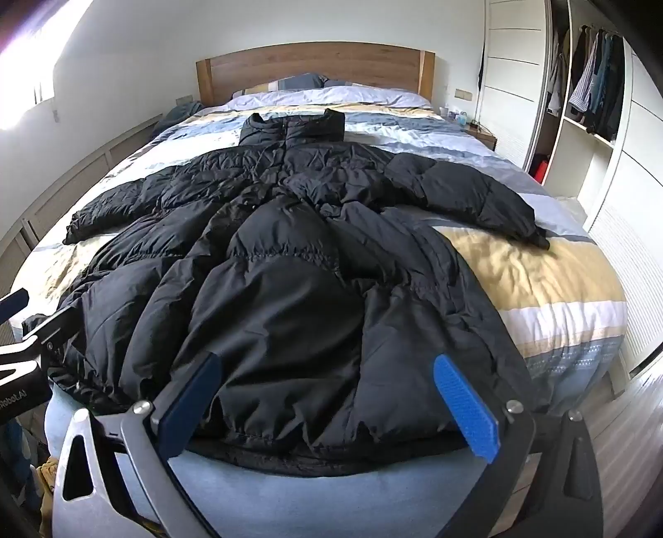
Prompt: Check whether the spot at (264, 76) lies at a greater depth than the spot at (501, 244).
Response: Yes

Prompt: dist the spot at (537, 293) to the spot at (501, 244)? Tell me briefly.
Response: 11.3 centimetres

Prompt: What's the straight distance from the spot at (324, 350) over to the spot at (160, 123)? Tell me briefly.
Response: Close to 225.9 centimetres.

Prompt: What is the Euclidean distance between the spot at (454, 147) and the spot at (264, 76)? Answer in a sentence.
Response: The distance is about 159.0 centimetres.

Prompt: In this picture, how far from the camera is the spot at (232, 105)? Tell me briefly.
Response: Close to 132.5 centimetres.

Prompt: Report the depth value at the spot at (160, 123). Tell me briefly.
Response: Somewhere near 142.6 centimetres.

